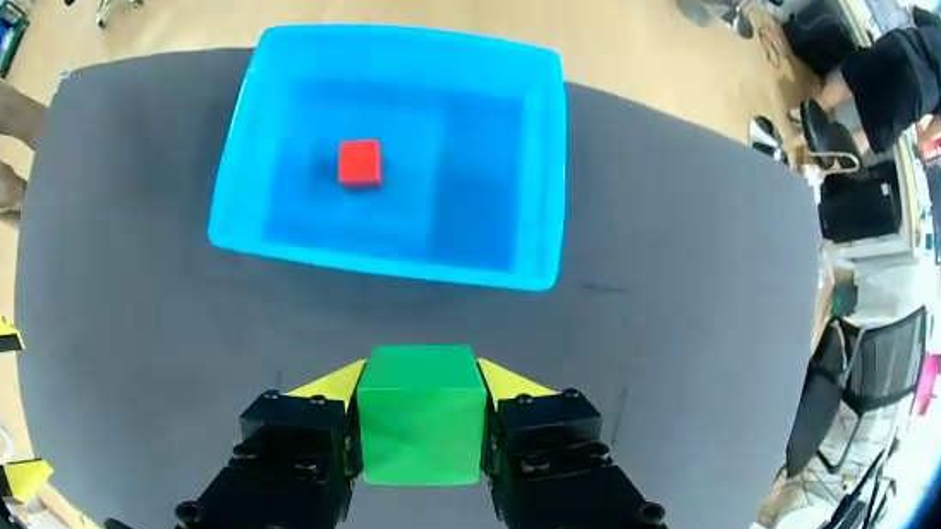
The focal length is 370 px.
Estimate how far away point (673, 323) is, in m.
0.28
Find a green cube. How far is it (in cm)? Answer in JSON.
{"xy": [421, 392], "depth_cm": 8.9}
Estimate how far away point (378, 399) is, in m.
0.09
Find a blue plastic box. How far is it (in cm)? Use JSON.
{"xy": [466, 110], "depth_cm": 29.2}
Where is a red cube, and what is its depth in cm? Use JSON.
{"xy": [359, 157], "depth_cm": 25.5}
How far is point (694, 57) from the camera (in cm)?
112.5
